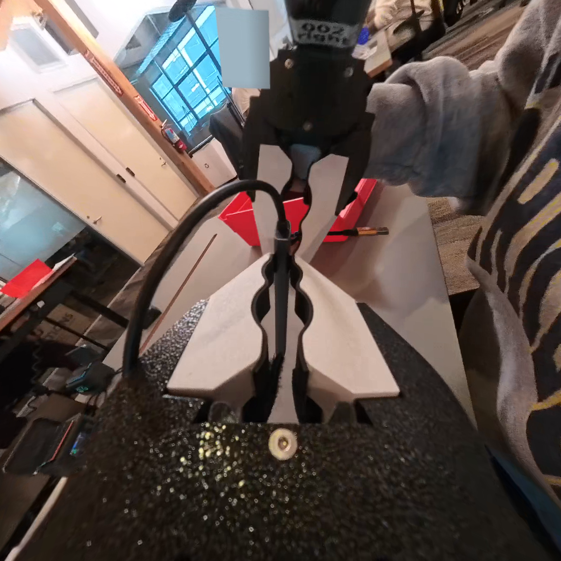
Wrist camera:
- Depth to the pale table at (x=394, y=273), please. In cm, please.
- Roughly 30.3 cm.
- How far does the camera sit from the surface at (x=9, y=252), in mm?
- Roughly 2805 mm.
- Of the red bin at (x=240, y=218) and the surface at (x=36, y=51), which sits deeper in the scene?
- The surface at (x=36, y=51).
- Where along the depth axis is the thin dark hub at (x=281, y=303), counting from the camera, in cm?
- Roughly 14.9 cm.
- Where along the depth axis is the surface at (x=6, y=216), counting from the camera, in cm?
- Roughly 284.0 cm.
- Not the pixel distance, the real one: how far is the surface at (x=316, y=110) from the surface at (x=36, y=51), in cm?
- Roughly 557.8 cm.
